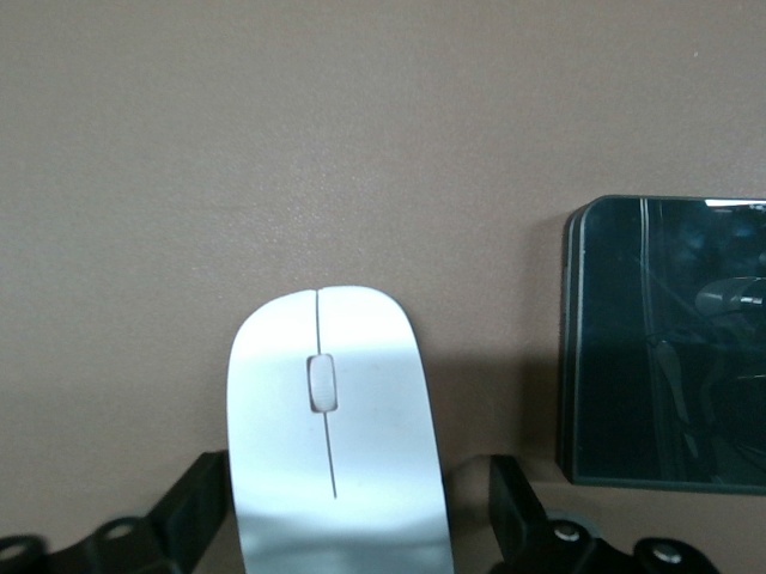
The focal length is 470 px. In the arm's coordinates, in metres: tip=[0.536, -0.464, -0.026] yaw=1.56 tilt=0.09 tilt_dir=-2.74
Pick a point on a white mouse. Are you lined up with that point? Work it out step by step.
White mouse: pixel (333, 459)
Spot straight below the gripper: (357, 467)
Gap right in the picture ≈ -0.002 m
Gap up in the picture ≈ 0.016 m
Picture right, in the arm's axes = (cos(yaw), sin(yaw)) = (cos(1.56), sin(1.56)) = (0.011, 1.000)
Picture up, in the arm's axes = (-sin(yaw), cos(yaw)) = (-1.000, 0.011)
Move = gap right × picture right + gap up × picture up = -0.002 × (0.011, 1.000) + 0.016 × (-1.000, 0.011) = (-0.016, -0.002) m
Target = tip + move = (0.536, -0.464) + (-0.016, -0.002) = (0.520, -0.466) m
Length of the move = √((-0.016)² + (-0.002)²) = 0.016 m
Lined up (within 0.02 m)? 0.016 < 0.02, so yes
